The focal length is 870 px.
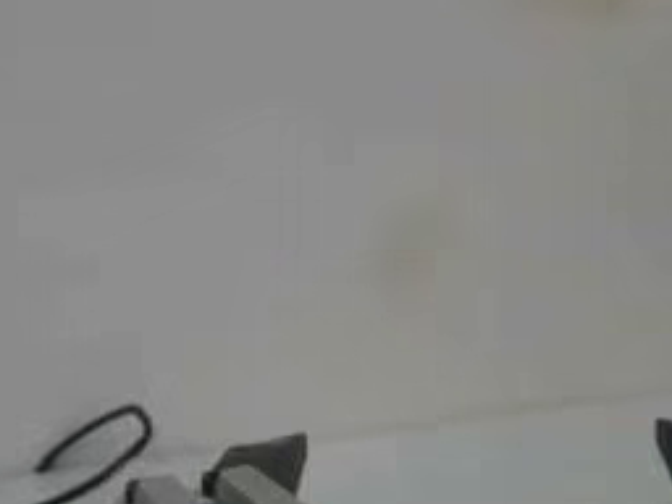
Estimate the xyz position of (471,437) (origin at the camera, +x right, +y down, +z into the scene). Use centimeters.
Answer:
(10.1, 13.7, 63.7)

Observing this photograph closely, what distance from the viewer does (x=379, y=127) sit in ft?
2.10

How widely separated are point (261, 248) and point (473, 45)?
0.22 meters

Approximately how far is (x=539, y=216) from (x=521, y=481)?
196 mm

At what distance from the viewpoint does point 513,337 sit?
65.9cm

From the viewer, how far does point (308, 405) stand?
2.271 ft

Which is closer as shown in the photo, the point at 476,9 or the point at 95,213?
the point at 476,9

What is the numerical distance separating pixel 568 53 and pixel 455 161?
113mm

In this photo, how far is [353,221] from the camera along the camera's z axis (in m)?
0.66

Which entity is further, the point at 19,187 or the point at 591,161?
the point at 19,187

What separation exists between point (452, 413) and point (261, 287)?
0.586 feet

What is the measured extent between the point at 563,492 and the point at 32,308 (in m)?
0.43

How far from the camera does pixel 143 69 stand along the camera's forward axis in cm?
65.7

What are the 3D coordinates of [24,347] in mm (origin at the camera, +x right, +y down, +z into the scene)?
(-241, 75, 715)

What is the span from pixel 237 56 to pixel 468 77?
6.65 inches

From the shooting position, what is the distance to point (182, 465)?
2.273ft

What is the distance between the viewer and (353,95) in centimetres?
63.6

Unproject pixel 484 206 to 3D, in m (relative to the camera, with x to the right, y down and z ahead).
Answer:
(0.112, -0.034, 0.641)

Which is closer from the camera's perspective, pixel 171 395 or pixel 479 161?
pixel 479 161

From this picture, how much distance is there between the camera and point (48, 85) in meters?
0.67

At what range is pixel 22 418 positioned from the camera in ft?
2.39
